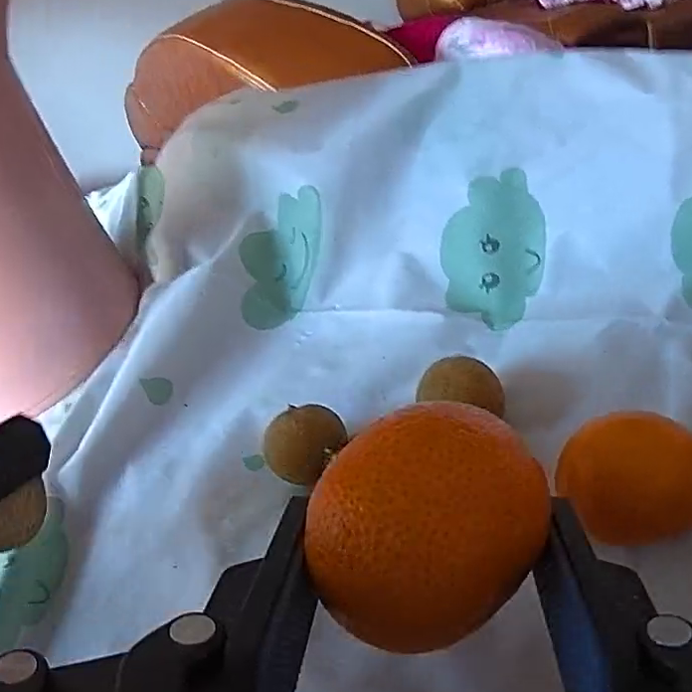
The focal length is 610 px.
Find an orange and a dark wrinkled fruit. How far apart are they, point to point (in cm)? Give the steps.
Orange: pixel (431, 512), depth ≈ 9.3 cm
Dark wrinkled fruit: pixel (304, 440), depth ≈ 17.5 cm
Offset across the image ≈ 3.6 cm
Depth offset = 17.5 - 9.3 = 8.2 cm
Distance = sqrt(offset across the image^2 + depth offset^2) = sqrt(3.6^2 + 8.2^2) = 9.0 cm
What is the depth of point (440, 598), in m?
0.091
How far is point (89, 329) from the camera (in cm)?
27.4
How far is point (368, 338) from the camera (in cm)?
23.1
